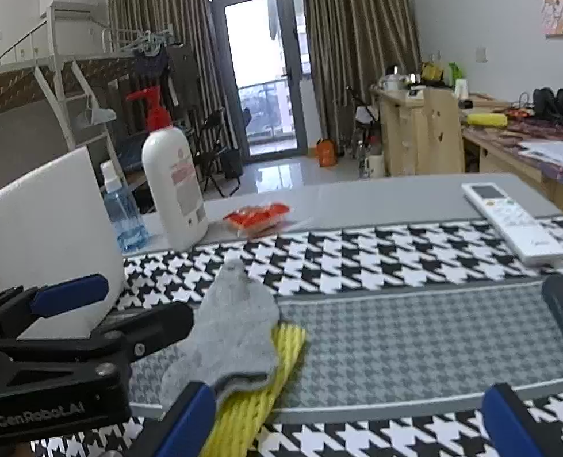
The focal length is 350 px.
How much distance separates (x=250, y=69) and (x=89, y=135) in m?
2.272

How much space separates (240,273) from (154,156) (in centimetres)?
18.0

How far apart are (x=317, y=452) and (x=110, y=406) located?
113 millimetres

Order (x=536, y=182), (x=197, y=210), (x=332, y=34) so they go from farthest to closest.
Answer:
(x=332, y=34), (x=536, y=182), (x=197, y=210)

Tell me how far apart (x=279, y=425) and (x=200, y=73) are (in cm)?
398.3

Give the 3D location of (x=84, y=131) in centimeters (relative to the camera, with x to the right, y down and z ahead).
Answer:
(-130.5, -67.0, 199.3)

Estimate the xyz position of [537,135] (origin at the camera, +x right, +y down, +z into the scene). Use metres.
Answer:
(0.639, -0.276, 0.720)

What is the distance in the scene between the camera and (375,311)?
250 millimetres

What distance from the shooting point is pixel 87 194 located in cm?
31.0

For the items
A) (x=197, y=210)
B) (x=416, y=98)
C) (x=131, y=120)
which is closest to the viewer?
(x=197, y=210)

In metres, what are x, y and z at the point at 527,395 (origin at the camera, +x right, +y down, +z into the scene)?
(0.138, 0.092, 0.148)

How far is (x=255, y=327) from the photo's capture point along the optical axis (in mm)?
230

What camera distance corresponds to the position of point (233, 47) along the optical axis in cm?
364.1

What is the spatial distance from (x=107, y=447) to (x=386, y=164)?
2.793m

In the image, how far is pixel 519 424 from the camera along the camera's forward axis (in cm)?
6.7

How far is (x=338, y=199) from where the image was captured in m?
0.469

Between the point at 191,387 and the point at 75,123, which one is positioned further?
the point at 75,123

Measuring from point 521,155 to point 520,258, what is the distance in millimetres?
428

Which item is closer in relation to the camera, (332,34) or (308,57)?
(332,34)

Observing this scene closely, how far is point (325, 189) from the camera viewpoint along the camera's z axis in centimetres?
51.2

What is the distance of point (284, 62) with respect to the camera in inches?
143.81

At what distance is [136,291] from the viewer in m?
0.360

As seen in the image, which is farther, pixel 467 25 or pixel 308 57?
pixel 308 57
